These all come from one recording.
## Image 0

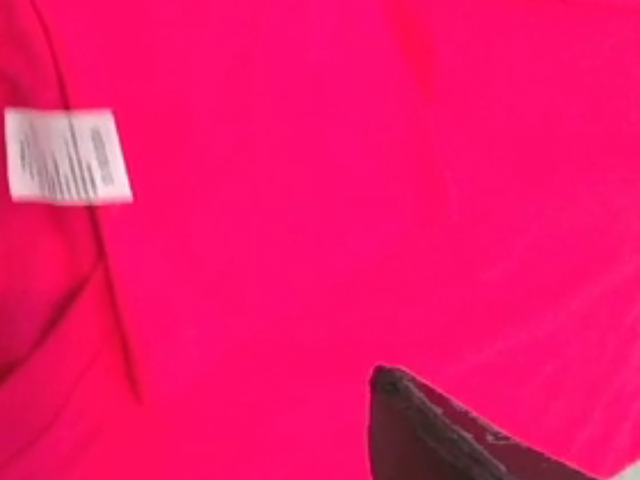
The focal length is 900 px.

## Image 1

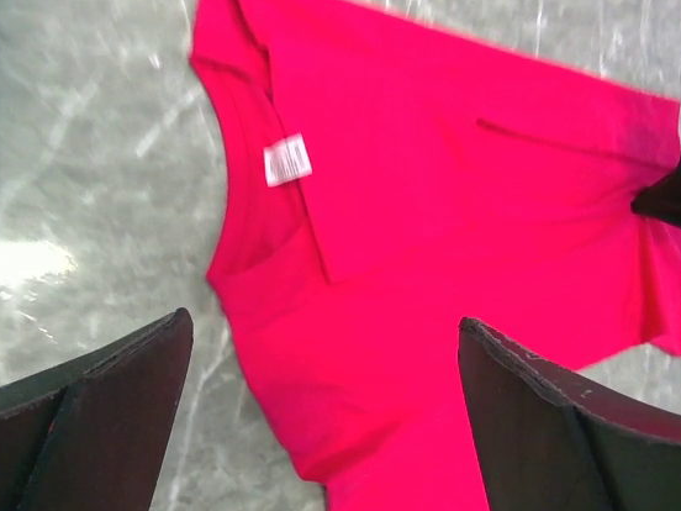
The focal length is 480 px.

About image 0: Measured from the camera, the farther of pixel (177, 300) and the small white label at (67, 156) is pixel (177, 300).
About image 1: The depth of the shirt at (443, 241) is 42cm.
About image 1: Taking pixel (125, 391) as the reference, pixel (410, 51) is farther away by 32cm.
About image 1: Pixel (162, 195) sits 31cm from the camera.
